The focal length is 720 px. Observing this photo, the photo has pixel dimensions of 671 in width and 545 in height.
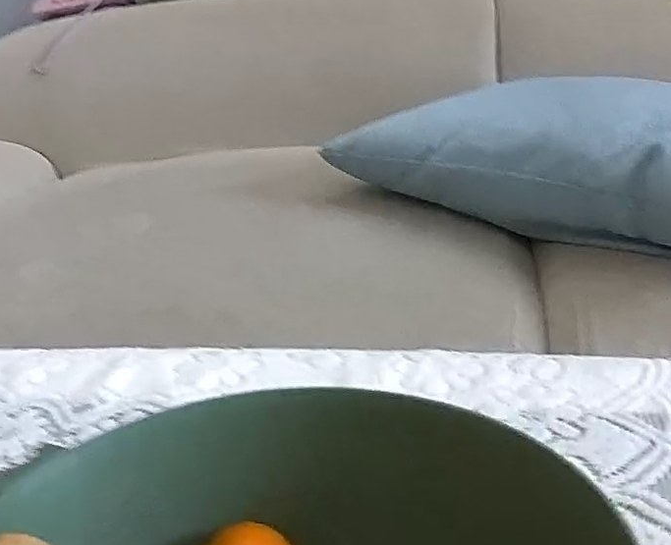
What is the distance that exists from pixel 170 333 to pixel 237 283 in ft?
0.275

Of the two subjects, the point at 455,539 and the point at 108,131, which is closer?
the point at 455,539

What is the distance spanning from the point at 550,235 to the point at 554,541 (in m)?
0.477

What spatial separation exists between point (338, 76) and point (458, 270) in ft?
2.090

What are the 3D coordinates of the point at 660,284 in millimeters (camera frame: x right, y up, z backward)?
(261, -1, -556)

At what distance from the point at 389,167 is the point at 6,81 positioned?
90.2cm

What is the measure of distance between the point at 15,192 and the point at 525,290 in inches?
33.38

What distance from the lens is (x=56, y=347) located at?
535 millimetres

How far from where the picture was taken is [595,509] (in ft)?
0.633

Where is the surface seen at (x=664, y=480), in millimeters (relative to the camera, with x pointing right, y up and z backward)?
(162, -96, -325)

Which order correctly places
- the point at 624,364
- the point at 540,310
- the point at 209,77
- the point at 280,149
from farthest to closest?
the point at 209,77
the point at 280,149
the point at 540,310
the point at 624,364

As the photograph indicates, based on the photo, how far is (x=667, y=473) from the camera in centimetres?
32.9

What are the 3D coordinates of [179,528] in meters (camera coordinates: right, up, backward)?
(-0.058, -0.092, -0.254)

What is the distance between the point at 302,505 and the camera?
0.263 metres

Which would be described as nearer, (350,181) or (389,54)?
(350,181)

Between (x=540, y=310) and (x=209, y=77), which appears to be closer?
(x=540, y=310)

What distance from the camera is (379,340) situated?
51.4 cm

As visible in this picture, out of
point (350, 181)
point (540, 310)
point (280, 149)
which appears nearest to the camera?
point (540, 310)

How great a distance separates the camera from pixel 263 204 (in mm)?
754

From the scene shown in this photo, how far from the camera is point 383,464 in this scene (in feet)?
0.828

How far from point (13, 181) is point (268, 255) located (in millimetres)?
683

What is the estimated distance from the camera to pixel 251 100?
118.0 centimetres

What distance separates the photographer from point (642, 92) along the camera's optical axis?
648mm
